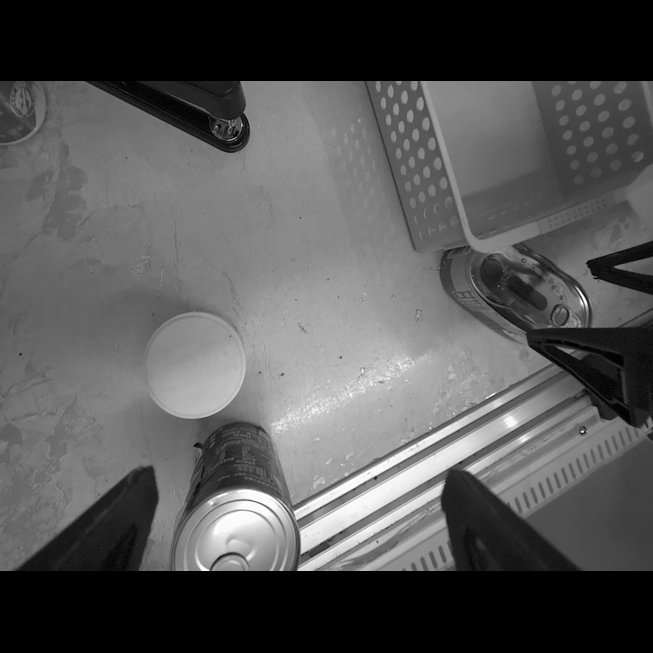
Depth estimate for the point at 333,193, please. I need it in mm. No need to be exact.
288 millimetres.
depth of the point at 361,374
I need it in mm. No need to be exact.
303 millimetres.
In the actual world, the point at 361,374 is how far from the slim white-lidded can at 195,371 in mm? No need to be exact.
162 millimetres.
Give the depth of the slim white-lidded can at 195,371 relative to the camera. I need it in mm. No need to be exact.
193 millimetres.
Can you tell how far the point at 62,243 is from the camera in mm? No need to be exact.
231 millimetres.
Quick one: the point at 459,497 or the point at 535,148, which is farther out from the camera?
The point at 535,148.
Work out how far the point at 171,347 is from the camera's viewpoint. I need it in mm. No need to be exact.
190 millimetres.
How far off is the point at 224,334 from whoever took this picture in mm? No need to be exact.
198 millimetres.
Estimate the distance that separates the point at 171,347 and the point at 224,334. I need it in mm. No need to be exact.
33 millimetres.
